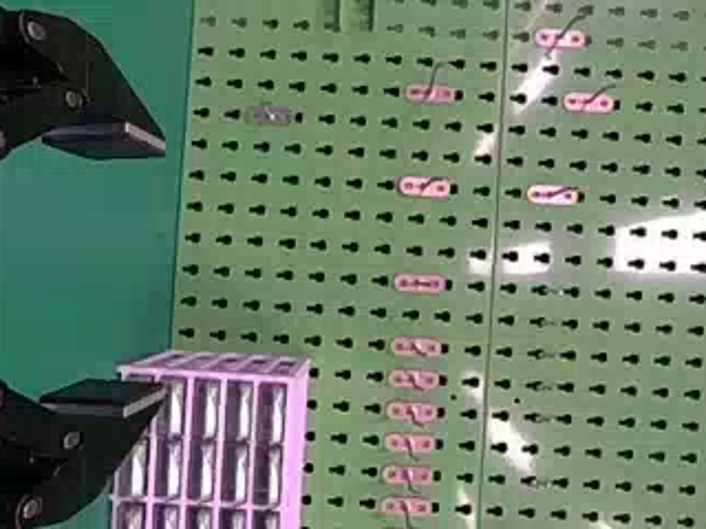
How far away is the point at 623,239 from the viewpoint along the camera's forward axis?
73.1cm

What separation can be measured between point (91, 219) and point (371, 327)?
41.1cm

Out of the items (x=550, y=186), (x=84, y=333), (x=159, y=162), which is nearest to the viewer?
(x=84, y=333)

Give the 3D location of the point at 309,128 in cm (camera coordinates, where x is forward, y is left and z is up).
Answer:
(75.6, 6.7, 21.5)

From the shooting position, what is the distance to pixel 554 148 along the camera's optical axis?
739mm

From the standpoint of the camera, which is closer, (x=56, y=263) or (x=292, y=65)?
(x=56, y=263)

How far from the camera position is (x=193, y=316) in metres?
0.756

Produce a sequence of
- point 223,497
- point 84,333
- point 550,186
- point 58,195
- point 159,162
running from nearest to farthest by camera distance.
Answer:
point 58,195, point 84,333, point 223,497, point 159,162, point 550,186

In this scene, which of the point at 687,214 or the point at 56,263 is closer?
the point at 56,263

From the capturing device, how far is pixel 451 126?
2.525ft

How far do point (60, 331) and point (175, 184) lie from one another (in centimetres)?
31.6

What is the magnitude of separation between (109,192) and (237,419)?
1.029 feet

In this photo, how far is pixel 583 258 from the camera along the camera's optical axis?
2.403 feet

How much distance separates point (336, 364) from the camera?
2.449 feet

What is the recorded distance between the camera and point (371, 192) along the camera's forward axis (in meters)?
0.750

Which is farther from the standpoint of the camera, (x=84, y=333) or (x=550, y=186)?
(x=550, y=186)

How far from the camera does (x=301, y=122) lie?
782 millimetres

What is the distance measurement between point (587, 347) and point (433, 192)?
34.2 cm

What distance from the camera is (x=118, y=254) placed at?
590 millimetres

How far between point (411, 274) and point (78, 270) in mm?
448

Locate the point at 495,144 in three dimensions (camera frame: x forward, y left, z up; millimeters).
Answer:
(743, -225, 189)

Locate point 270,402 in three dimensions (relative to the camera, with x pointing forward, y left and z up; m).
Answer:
(0.605, 0.104, -0.175)

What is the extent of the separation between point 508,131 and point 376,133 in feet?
0.702
